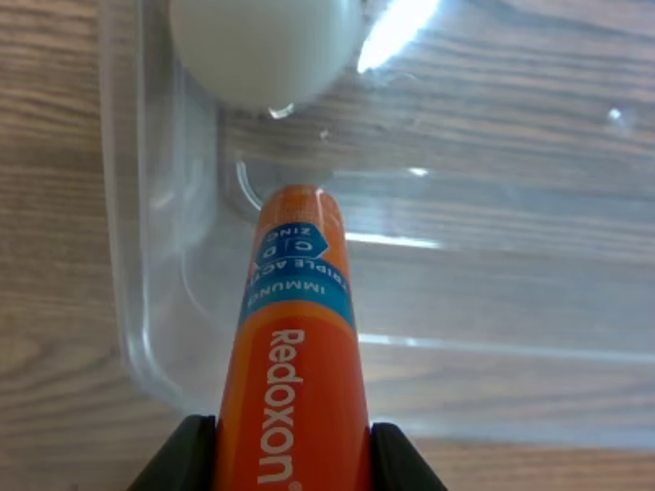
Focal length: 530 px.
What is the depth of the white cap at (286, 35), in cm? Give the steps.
Actual span ≈ 2.8 cm
Opposite edges: (173, 35), (359, 35)
Span in pixels = 359 − 173 = 186 px
Distance from the camera = focal length × actual span / span in pixels = 530 × 2.8 / 186 = 8.0 cm
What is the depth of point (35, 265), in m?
0.22
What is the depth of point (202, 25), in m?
0.08
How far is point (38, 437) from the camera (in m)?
0.27
